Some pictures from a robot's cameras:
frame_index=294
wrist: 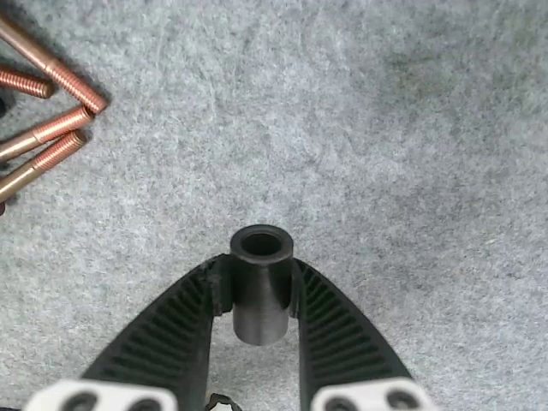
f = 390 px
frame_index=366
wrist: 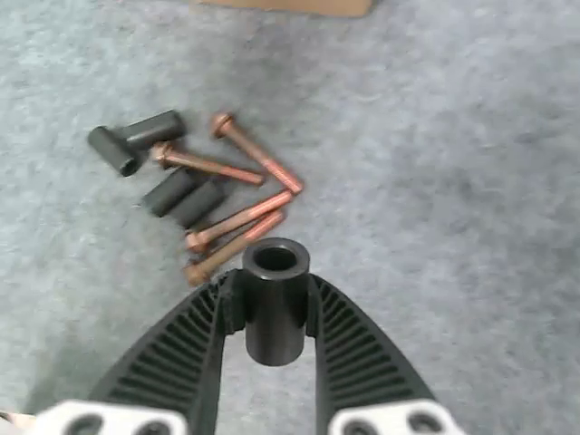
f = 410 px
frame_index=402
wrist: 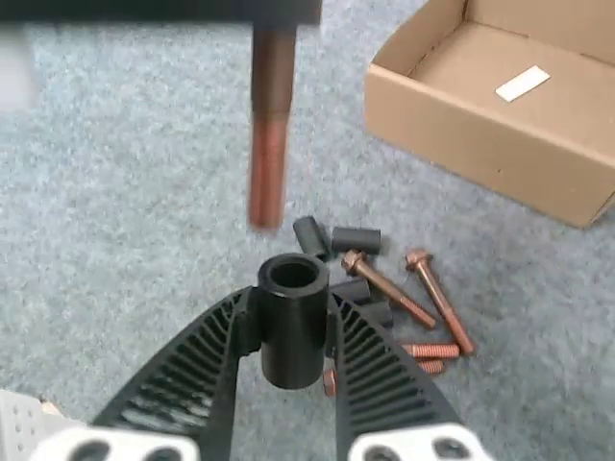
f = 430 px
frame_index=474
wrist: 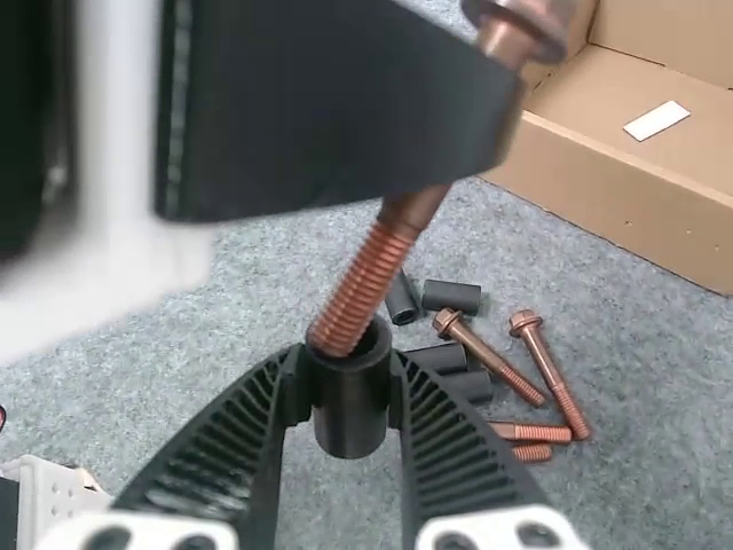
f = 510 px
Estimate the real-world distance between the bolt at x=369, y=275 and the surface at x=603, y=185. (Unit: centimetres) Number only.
24.7
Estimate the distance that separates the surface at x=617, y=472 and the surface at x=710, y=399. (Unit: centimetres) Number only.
6.8
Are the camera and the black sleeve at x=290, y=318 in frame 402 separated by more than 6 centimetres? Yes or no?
yes
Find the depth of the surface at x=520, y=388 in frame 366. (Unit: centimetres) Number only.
25.2
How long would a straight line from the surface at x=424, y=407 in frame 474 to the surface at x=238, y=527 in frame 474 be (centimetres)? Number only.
4.5
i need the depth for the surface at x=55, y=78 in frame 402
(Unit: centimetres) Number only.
45.4
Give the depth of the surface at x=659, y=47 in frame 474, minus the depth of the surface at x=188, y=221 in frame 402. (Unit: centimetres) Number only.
5.9
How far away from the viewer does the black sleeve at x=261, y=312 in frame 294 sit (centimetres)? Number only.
12.4
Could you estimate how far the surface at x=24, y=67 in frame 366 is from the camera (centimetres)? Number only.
29.9
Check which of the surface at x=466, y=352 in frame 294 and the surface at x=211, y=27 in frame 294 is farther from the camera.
surface at x=466, y=352 in frame 294
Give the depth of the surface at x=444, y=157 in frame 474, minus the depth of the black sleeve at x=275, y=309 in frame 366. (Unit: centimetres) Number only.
-4.5
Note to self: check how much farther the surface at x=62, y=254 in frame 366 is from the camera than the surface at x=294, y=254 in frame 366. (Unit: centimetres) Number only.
15.9
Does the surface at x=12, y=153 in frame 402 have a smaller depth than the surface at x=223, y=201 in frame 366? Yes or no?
no
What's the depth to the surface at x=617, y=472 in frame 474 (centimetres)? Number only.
26.3
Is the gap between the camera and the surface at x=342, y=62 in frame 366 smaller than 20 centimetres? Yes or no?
no
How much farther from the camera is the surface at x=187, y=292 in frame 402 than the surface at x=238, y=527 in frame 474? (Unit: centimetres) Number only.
23.7
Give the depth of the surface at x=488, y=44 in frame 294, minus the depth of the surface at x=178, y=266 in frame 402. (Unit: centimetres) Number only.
-13.5
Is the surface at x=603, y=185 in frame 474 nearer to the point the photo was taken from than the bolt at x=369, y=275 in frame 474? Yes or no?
no
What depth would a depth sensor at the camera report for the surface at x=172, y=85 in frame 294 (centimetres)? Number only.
19.7
